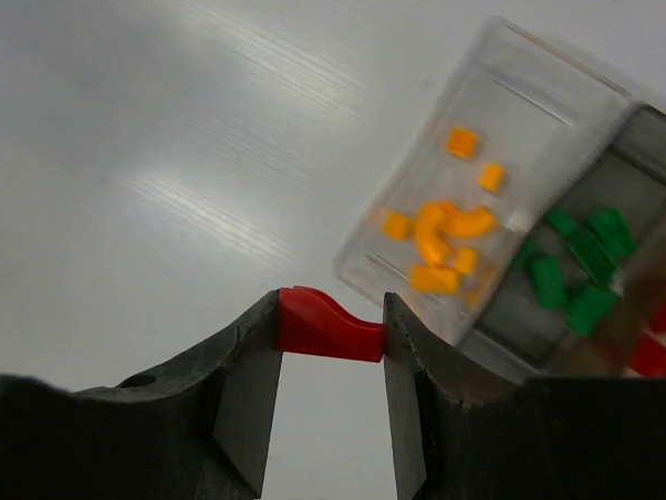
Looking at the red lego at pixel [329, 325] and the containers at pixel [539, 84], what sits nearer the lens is the red lego.
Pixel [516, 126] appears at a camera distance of 0.274 m.
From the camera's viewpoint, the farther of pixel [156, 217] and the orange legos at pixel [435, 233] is pixel [156, 217].
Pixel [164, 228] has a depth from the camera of 0.341 m.
